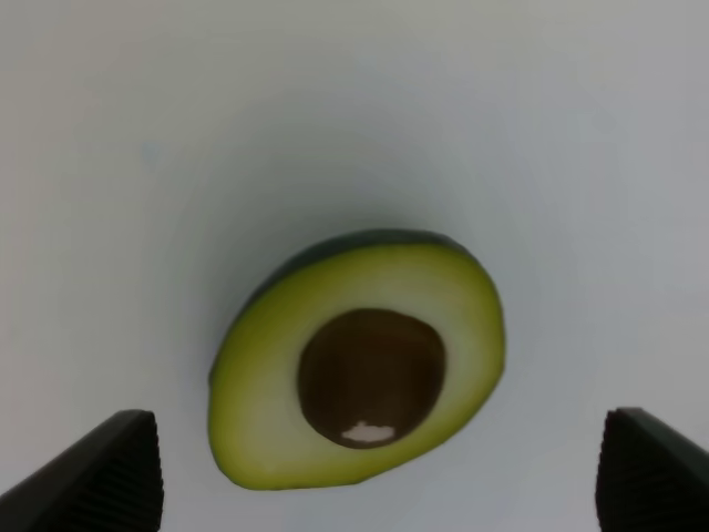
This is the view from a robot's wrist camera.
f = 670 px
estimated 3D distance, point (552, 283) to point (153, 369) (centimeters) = 14.3
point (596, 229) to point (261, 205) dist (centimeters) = 11.1
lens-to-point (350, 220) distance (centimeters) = 22.5
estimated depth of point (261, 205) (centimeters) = 22.5
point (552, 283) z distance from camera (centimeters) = 22.7
